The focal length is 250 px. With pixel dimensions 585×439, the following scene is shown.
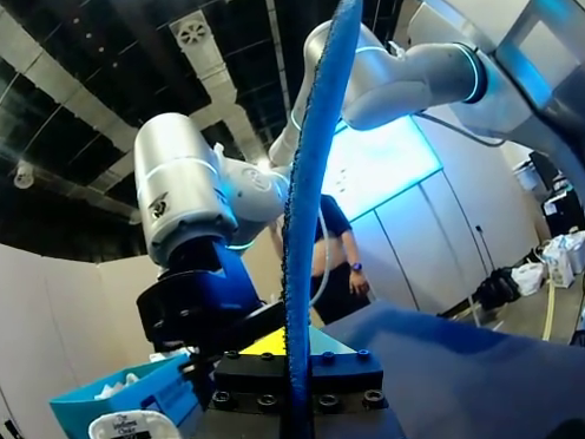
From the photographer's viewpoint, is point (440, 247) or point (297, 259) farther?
point (440, 247)

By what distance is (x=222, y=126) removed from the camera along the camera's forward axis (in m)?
4.954

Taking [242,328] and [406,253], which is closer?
[242,328]

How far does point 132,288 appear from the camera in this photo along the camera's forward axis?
2.218 m

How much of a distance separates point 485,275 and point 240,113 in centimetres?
504.2

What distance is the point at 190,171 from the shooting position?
0.756 feet

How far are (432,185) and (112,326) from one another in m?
3.322

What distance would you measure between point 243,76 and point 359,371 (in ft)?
16.561

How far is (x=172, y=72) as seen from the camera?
3.416 metres

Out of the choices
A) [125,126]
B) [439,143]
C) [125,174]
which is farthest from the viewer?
[125,174]

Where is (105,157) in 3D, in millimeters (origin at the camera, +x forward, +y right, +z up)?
(3938, -3823, 1318)

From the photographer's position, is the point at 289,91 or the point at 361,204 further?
the point at 289,91

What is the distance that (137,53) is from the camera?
2.747 m

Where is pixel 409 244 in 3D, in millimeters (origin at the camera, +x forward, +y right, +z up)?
(1980, 1013, -211)

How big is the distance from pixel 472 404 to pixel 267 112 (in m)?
5.762

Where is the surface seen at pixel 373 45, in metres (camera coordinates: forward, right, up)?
(0.292, 0.117, 0.262)

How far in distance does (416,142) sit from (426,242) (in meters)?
0.983

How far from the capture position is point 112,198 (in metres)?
4.830

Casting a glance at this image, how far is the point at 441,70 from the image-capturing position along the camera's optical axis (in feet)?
0.990

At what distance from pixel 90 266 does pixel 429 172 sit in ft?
10.021

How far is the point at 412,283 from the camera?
6.354 feet

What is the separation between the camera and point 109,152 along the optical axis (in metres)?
3.887

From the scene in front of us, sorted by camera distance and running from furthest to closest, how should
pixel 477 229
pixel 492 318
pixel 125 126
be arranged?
1. pixel 125 126
2. pixel 477 229
3. pixel 492 318
